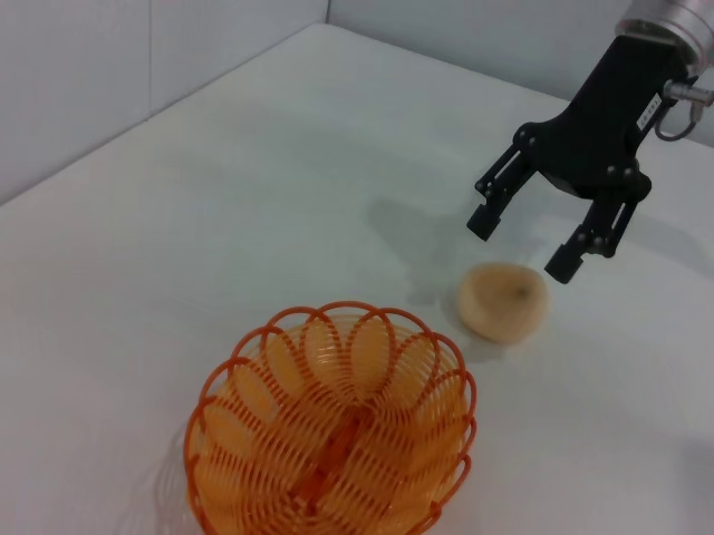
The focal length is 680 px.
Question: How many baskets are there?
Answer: One.

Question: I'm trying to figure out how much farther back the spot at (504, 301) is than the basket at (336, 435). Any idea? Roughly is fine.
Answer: 10 cm

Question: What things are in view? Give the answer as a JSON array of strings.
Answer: ["orange woven basket", "rounded beige object", "black robot gripper", "white surface"]

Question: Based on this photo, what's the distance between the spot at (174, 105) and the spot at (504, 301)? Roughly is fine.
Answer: 38 cm

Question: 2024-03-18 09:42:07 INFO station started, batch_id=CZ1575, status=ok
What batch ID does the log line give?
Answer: The batch ID in the log line is CZ1575.

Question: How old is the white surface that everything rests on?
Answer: Can't tell from the photo.

